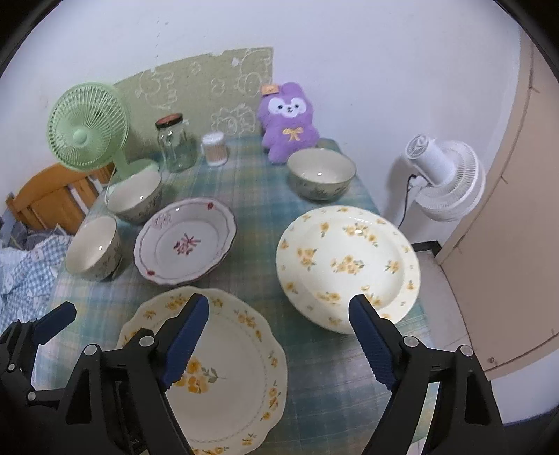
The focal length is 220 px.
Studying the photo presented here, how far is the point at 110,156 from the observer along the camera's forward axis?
1.150 ft

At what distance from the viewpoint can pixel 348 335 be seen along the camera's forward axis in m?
0.242

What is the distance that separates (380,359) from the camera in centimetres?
7.0

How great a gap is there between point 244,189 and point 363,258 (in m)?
0.267

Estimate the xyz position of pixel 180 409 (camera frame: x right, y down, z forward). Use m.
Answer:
(-0.113, 0.195, 0.171)

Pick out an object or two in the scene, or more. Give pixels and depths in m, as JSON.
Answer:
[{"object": "white fan", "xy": [443, 179], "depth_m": 0.486}, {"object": "deeper yellow-flower plate", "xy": [345, 263], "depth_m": 0.306}]

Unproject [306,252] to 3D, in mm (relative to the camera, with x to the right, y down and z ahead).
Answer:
(41, 19, 307)

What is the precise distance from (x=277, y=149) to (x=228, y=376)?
17.74 inches

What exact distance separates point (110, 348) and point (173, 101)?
0.596 meters

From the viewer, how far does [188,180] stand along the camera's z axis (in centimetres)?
46.6

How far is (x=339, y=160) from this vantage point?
0.389 meters

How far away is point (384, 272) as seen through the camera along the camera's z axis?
28.6 cm

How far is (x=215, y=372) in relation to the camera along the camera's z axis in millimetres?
213

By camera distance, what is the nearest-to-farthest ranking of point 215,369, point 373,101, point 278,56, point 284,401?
point 284,401, point 215,369, point 278,56, point 373,101

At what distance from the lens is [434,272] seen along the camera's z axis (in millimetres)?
1095

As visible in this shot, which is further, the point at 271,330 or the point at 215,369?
the point at 271,330

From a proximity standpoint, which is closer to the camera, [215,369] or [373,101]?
[215,369]

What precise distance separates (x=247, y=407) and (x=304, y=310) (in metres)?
0.134
